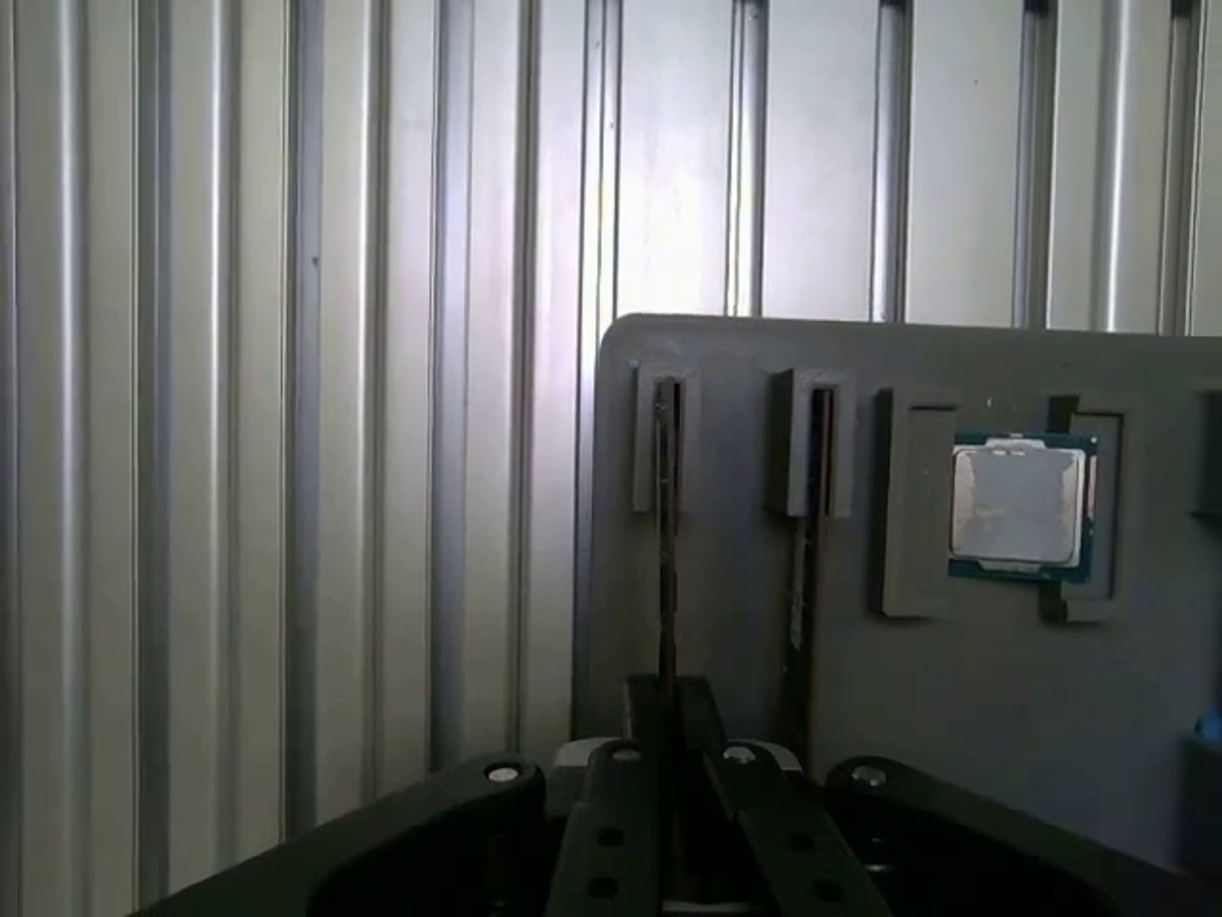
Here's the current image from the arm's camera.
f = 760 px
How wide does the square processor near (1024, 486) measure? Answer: 1.3 in
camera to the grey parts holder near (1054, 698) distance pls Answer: 7.9 in
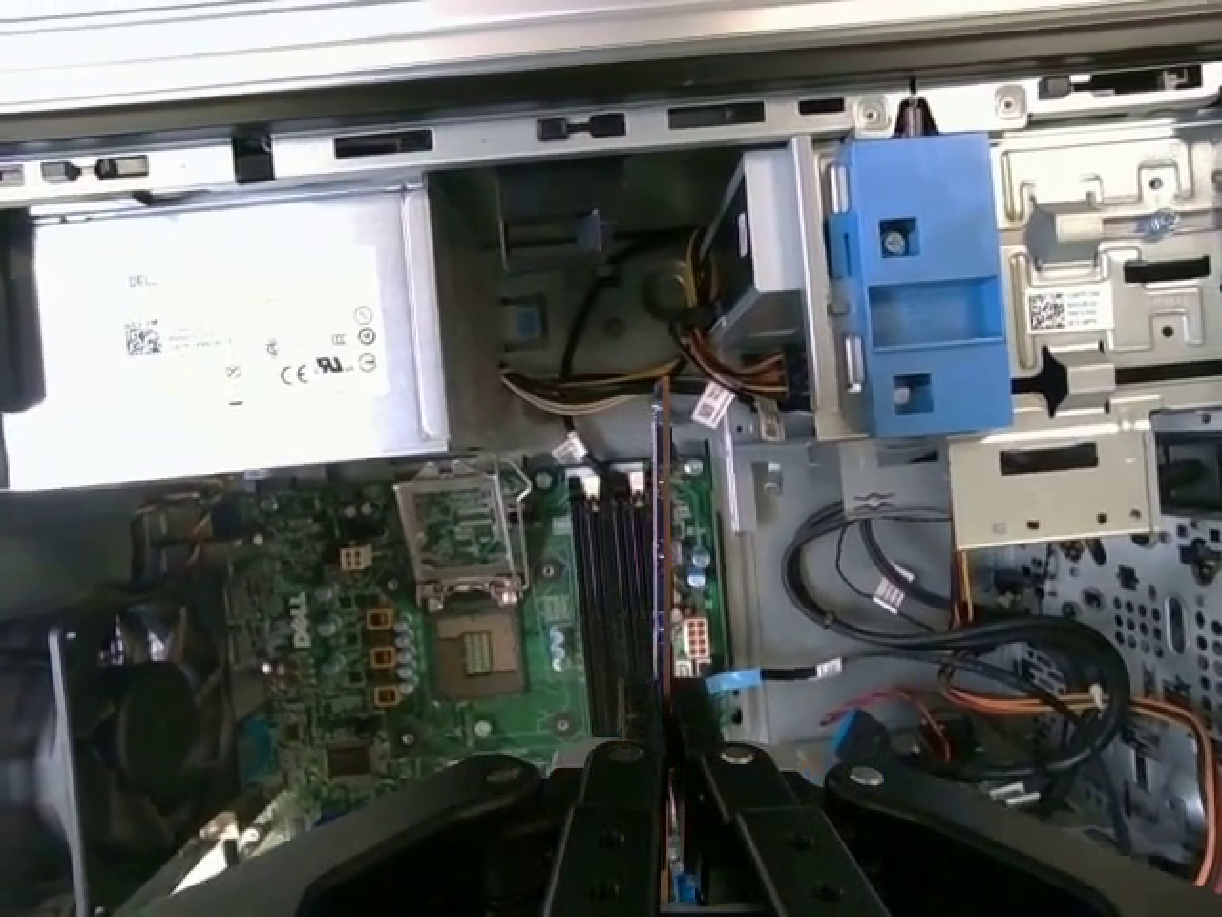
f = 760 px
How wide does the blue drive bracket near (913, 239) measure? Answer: 1.7 in
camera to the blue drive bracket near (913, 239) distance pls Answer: 8.2 in
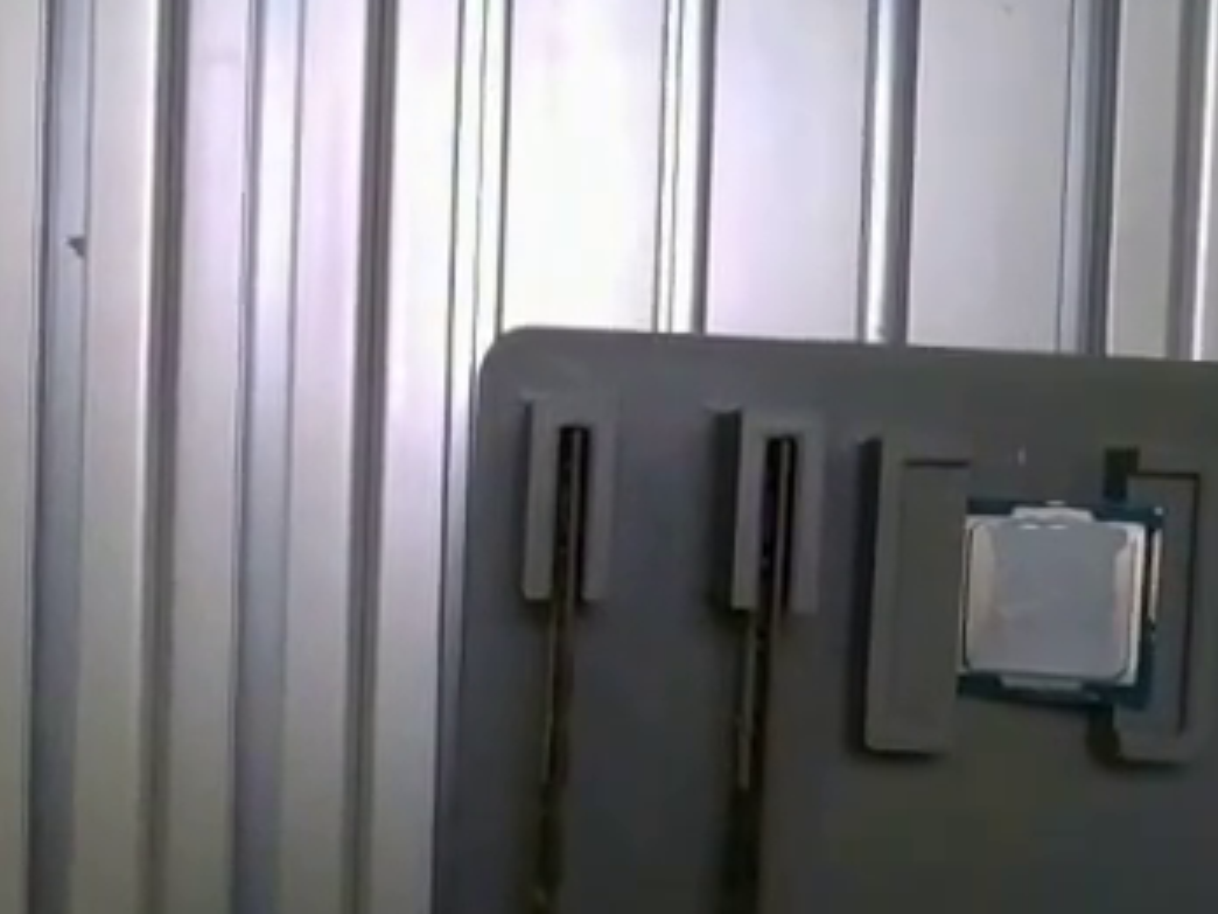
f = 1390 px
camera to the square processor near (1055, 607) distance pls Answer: 9.9 in
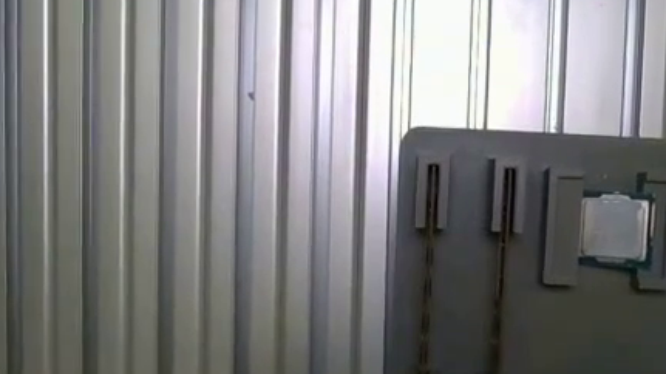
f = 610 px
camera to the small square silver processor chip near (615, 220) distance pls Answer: 11.7 in
